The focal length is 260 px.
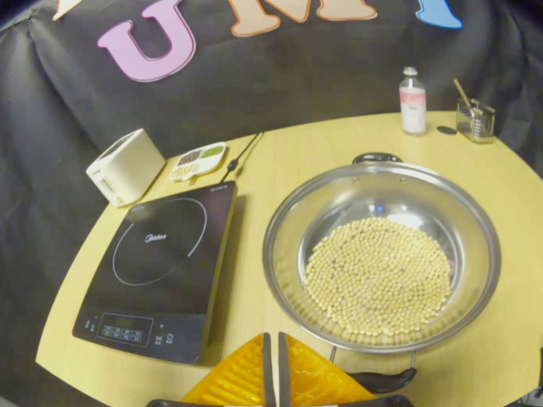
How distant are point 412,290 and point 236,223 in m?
0.309

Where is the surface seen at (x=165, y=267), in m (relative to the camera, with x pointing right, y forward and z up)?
(-0.148, 0.315, -0.097)

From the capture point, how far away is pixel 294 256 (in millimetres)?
307

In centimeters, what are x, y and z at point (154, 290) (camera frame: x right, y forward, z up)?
(-15.5, 28.6, -12.5)

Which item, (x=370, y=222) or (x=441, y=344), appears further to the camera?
(x=370, y=222)

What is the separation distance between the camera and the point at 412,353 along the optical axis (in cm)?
18.5

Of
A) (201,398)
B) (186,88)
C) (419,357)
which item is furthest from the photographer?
(186,88)

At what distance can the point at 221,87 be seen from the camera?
61.2 cm

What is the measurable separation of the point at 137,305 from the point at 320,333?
0.782 ft

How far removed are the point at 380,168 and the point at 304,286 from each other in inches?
8.39

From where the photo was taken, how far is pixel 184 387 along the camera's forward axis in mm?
213

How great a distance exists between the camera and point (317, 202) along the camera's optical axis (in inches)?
13.47

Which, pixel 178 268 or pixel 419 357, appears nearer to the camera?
pixel 419 357

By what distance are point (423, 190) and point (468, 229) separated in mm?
91

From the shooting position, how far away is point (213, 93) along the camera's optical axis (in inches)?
24.54

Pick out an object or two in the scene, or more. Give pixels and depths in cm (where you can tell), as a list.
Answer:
- small bottle (412, 90): 44.1 cm
- black induction cooktop (160, 265): 32.2 cm
- wide steel pot (382, 257): 28.7 cm
- small divided dish (199, 160): 66.1 cm
- glass (475, 120)
- wooden table (532, 261)

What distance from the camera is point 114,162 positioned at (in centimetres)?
53.9

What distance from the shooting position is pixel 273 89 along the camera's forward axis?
0.619 meters
